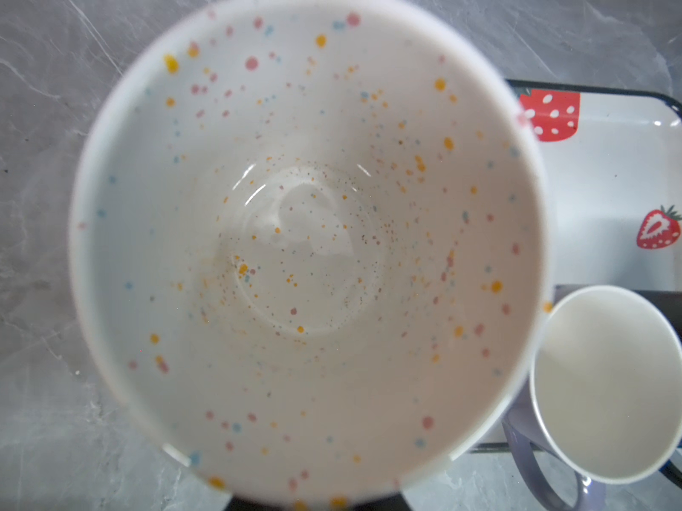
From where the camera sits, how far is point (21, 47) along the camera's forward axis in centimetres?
19.8

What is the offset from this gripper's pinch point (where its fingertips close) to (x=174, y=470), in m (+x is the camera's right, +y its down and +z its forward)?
(-0.110, 0.094, 0.103)

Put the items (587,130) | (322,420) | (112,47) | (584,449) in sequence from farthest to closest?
(587,130), (112,47), (584,449), (322,420)

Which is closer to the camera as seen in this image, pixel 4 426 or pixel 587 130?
pixel 4 426

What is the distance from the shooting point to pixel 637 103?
0.264 metres

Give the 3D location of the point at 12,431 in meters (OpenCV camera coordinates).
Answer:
(-0.228, 0.114, 0.182)

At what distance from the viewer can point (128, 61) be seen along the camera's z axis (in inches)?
8.29

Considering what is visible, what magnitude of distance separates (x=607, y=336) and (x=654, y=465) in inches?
2.38

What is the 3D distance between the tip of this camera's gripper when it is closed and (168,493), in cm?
18.6

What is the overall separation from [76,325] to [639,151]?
1.560 feet

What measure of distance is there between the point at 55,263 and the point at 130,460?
14.3cm

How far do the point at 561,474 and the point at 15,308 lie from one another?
429 mm

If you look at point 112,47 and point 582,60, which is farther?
point 582,60

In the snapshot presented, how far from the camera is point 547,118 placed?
0.260m

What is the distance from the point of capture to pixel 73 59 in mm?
204

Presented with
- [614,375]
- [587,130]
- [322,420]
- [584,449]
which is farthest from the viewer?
[587,130]

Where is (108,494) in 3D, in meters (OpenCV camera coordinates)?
(-0.163, 0.156, 0.189)

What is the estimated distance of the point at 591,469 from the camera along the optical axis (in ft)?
0.498

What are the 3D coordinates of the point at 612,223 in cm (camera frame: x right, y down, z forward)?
(23.0, -2.6, 26.4)

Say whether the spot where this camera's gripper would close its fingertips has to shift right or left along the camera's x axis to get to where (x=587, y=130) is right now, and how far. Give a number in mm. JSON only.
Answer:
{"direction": "right", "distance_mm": 221}

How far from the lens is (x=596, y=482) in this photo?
0.526 ft

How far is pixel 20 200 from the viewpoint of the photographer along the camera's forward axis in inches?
7.55

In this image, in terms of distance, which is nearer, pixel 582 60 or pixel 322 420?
pixel 322 420

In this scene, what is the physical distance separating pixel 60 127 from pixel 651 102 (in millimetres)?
480

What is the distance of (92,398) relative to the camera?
0.629ft

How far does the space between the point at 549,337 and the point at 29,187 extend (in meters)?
0.397

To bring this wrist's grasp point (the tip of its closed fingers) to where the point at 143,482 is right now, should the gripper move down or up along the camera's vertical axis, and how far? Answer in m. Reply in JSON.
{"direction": "down", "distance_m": 0.100}
